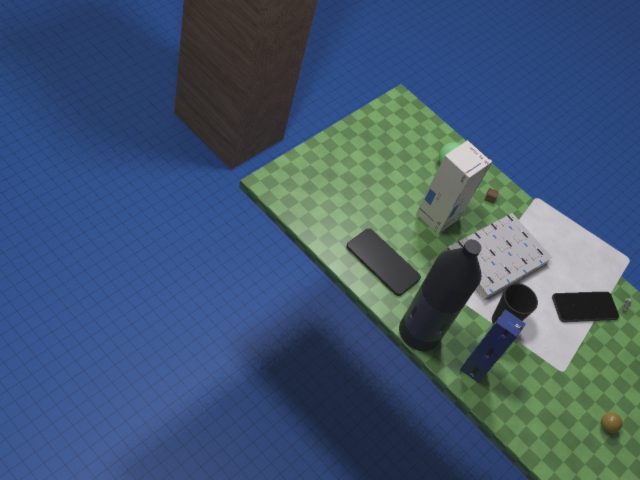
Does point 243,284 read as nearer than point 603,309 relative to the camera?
No

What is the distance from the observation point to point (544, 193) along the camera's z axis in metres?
3.180

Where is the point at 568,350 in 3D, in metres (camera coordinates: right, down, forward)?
(0.512, 0.228, 1.738)

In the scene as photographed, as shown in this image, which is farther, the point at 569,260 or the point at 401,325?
the point at 569,260

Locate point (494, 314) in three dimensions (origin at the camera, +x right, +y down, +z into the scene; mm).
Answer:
(357, 152, 1724)

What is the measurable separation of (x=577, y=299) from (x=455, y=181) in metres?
0.382

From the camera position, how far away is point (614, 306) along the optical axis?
181.6cm

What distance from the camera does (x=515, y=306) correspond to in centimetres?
173.3

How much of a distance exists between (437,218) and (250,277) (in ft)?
3.386

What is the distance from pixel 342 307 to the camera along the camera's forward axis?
8.925 feet

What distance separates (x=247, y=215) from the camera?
2850mm

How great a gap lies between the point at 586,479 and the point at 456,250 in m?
0.516

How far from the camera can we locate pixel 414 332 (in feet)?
5.338

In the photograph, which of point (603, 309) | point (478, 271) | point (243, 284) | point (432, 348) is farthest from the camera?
point (243, 284)

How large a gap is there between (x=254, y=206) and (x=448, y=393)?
138.5 cm

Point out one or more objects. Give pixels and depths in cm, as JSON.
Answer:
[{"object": "phone", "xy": [383, 261], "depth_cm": 176.1}, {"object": "cup", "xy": [516, 300], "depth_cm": 172.3}]

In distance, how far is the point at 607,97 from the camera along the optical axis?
3563mm

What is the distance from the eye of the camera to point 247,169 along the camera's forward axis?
2961mm
